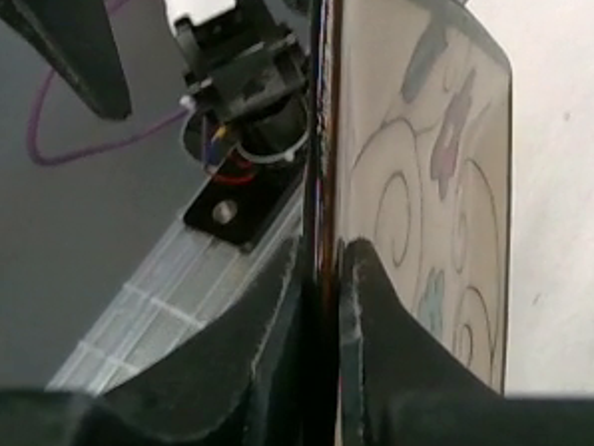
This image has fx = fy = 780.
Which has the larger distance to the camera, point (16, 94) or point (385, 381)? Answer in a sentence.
It would be point (16, 94).
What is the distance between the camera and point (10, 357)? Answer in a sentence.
Point (10, 357) sits about 62.0 cm away.
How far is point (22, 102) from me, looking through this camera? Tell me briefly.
79.6 cm, roughly.
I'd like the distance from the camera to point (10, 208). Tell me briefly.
Roughly 71.4 cm from the viewpoint.
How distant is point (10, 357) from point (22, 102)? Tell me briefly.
Best guess: 28.9 cm.
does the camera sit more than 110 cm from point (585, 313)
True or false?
False
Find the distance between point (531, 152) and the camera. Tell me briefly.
Approximately 57.9 cm.
